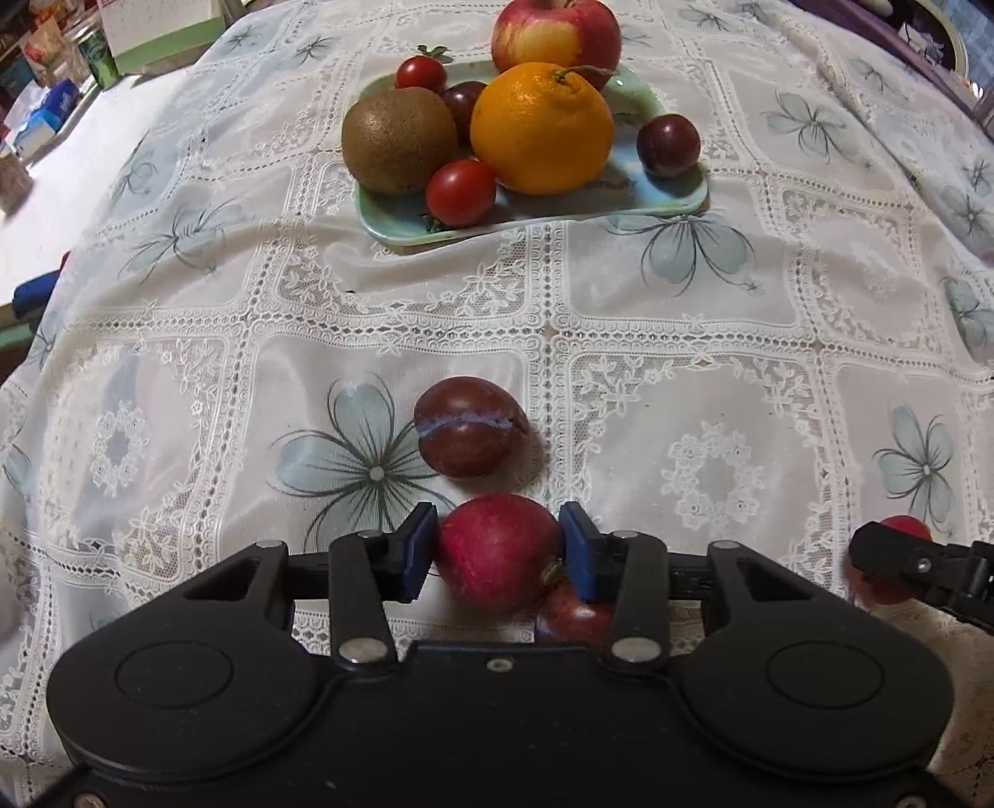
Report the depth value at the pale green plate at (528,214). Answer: Roughly 212 mm from the viewpoint.
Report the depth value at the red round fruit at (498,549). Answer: Roughly 125 mm from the viewpoint.
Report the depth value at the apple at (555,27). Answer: Roughly 180 mm from the viewpoint.
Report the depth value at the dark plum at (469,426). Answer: Roughly 154 mm from the viewpoint.
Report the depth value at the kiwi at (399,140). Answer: Roughly 185 mm from the viewpoint.
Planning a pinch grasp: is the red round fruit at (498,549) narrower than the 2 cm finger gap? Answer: Nope
